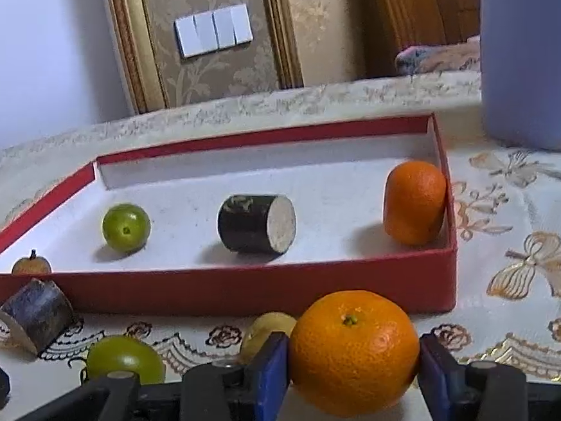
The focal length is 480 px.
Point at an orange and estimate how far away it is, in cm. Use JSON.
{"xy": [352, 351], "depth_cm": 12.5}
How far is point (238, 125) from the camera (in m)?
0.557
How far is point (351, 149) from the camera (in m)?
0.380
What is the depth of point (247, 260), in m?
0.279
